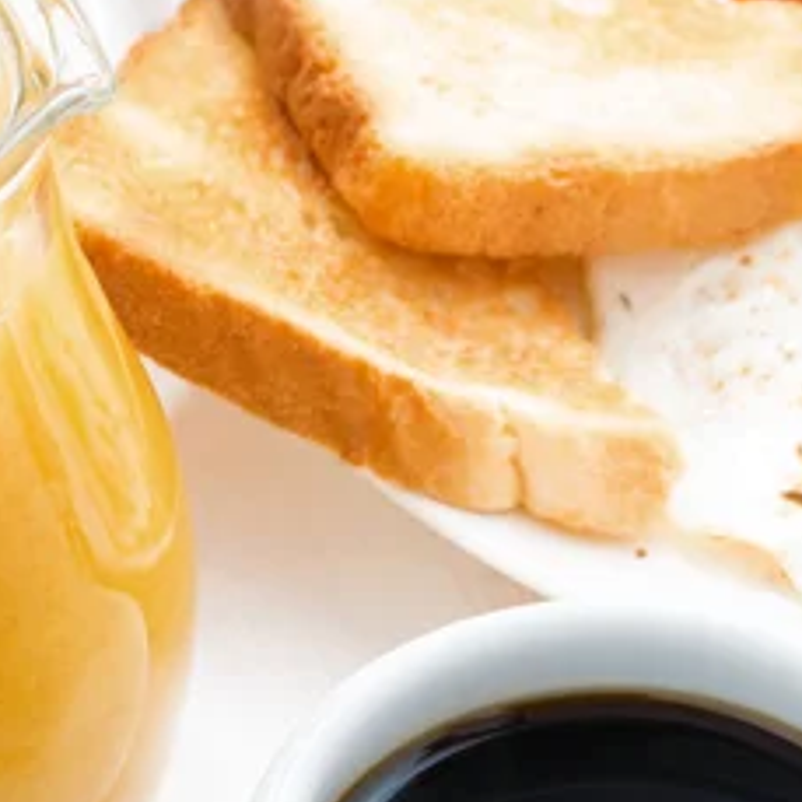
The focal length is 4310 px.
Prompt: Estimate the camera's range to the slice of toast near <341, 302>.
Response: 0.593 m

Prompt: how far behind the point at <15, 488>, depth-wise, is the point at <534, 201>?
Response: 0.128 m

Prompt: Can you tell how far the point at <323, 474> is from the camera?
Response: 0.592 m

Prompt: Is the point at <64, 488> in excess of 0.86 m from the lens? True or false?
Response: false

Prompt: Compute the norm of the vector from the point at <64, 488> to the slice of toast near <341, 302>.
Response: 0.124 m

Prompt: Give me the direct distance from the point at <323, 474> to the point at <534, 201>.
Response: 0.048 m

